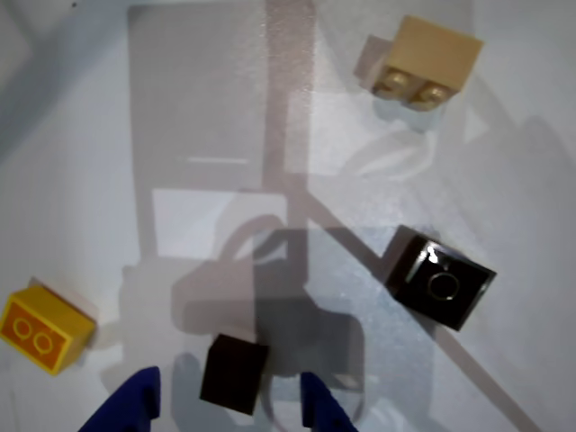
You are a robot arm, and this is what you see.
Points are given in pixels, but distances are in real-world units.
How far does point 32,191 sit from point 258,34? No need to be exact.
Somewhere around 88mm.
Would point 223,73 be more than 200mm from the camera in this shot?
no
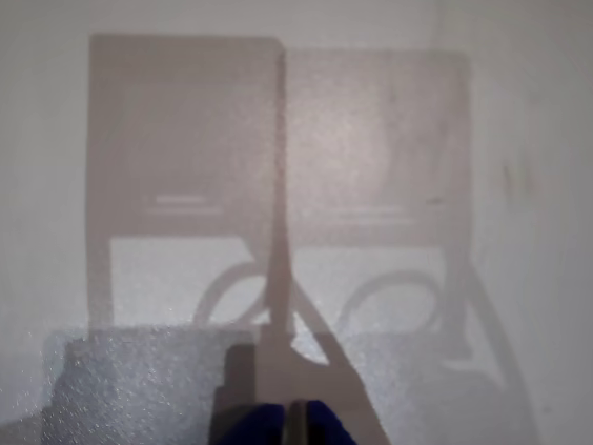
How far does point 207,89 sit from point 114,283? No need to be exact.
Somewhere around 65mm.
Would point 225,238 be more than 220mm from the camera in this shot?
no
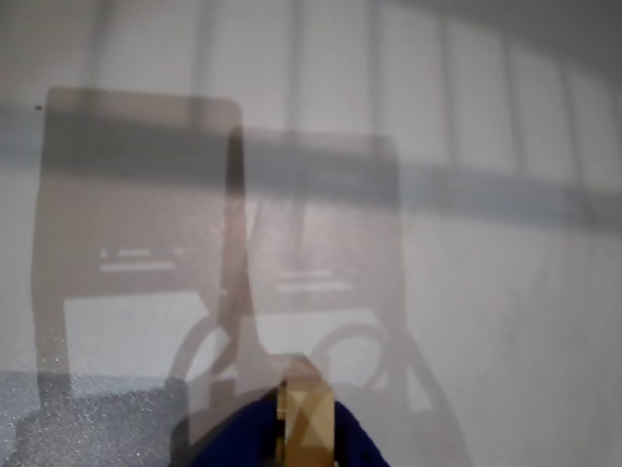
How far does point 530,260 sit from point 459,132? No need to be exact.
Somewhere around 48mm.
Would point 459,132 be more than 240mm from the camera in this shot?
no
